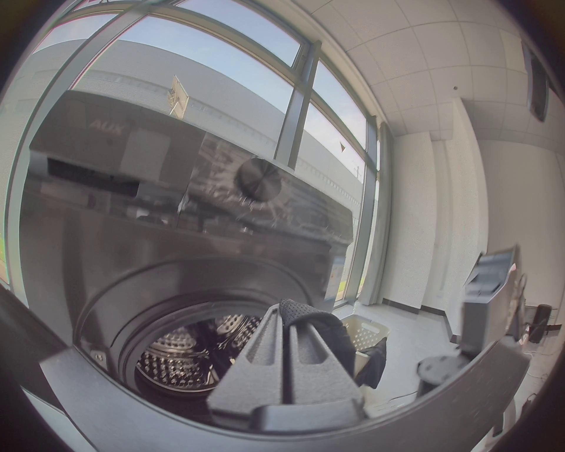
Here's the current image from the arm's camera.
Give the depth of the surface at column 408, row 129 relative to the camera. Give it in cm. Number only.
189.1
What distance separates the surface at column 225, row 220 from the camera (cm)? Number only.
16.9
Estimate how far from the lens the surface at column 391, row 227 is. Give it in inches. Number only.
80.2
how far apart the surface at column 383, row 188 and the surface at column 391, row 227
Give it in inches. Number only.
23.6
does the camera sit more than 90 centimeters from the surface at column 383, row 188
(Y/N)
Y.
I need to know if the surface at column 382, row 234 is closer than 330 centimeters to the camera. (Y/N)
Y.
